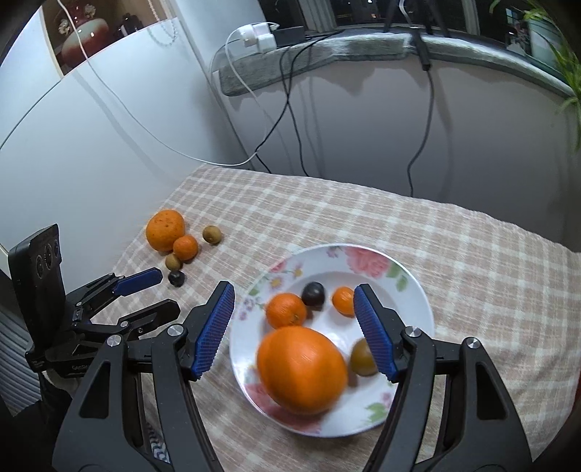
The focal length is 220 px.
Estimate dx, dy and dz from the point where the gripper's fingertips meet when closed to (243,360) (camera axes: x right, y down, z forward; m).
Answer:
(-0.046, 0.082, 0.045)

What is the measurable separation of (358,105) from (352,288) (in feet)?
1.059

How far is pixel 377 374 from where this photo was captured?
150mm

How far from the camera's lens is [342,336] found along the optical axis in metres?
0.187

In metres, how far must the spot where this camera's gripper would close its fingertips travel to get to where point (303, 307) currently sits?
0.072

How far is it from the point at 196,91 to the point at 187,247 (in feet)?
1.322

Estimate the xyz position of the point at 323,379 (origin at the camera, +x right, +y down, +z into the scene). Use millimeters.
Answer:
(20, 97, 121)

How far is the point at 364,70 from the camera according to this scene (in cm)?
28.7

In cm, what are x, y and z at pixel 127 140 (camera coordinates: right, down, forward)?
(-34.5, -18.7, 34.7)

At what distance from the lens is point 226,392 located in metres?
0.177

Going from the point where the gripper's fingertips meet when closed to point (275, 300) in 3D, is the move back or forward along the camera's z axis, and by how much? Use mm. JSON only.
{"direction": "forward", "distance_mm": 67}

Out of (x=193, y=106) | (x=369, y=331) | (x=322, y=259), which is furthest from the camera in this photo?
(x=193, y=106)

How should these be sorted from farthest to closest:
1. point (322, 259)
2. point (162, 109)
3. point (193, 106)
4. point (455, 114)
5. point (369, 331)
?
point (193, 106) > point (162, 109) > point (455, 114) > point (322, 259) > point (369, 331)

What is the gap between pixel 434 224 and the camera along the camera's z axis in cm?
23.4

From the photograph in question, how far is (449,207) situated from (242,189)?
1.075ft

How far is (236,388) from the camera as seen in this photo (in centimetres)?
17.9

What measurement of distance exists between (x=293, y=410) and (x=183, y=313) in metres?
0.198

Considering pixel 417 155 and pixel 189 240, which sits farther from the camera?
pixel 417 155

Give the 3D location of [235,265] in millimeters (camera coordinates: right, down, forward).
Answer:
(-74, 47, 284)

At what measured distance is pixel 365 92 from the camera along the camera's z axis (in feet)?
1.056

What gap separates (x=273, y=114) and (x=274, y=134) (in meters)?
0.060

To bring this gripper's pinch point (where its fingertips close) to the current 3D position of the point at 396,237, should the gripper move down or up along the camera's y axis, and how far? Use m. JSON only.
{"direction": "up", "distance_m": 0.028}

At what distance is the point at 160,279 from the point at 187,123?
0.412 metres

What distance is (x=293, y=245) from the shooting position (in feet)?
0.905

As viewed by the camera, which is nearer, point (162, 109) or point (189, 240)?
point (189, 240)

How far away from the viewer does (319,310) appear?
21.1 centimetres
